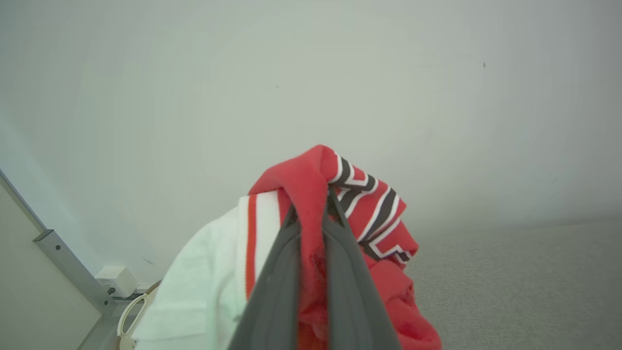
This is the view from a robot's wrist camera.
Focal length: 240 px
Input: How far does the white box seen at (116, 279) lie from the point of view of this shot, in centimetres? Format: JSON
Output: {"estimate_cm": 60.8}
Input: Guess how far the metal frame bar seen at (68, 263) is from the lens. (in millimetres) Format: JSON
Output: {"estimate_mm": 556}
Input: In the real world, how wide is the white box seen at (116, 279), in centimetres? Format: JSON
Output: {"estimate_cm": 10.2}
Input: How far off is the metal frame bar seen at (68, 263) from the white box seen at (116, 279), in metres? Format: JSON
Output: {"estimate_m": 0.117}
